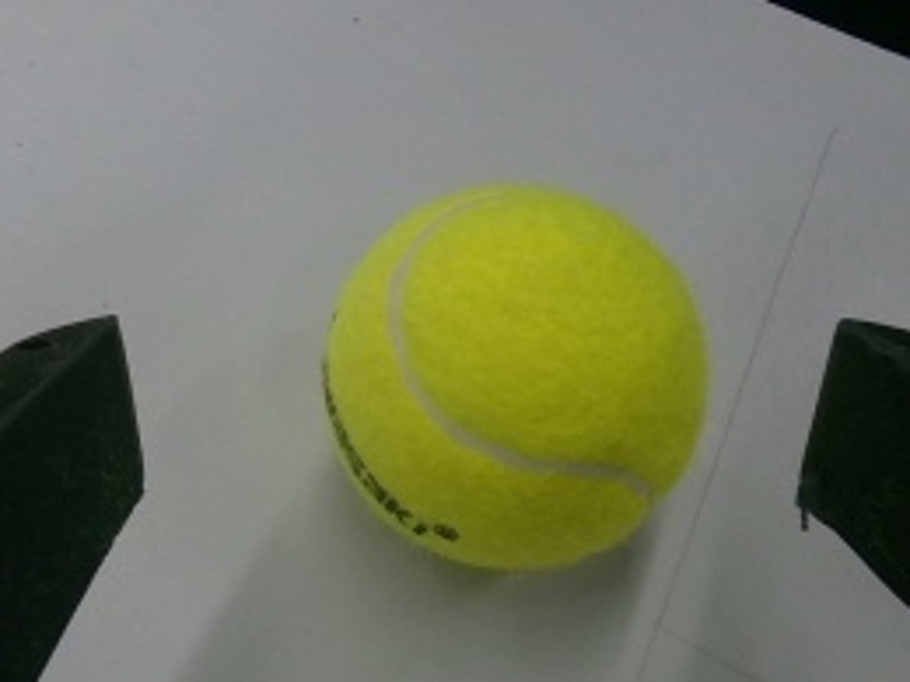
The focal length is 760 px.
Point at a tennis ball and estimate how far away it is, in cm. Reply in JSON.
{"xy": [519, 351], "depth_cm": 10.5}
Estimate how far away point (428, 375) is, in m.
0.107
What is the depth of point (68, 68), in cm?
21.2
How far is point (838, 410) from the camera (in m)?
0.091
